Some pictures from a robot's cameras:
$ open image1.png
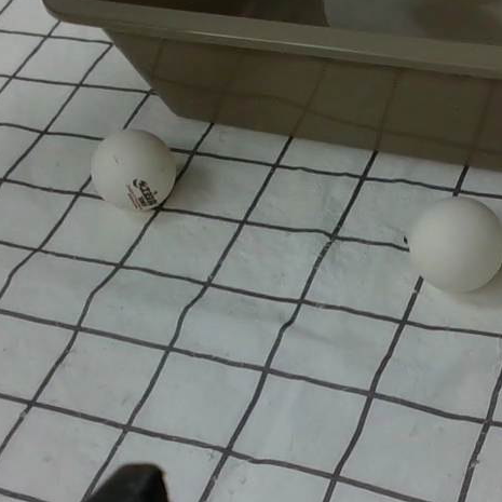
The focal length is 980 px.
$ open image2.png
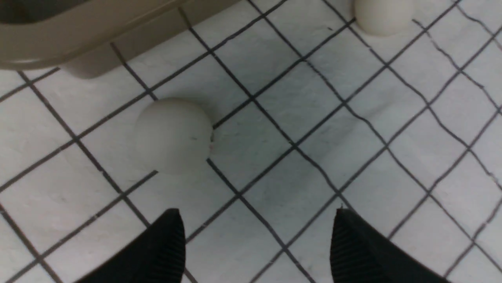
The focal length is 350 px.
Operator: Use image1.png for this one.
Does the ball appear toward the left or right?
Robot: right
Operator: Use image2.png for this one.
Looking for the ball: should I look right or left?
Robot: left
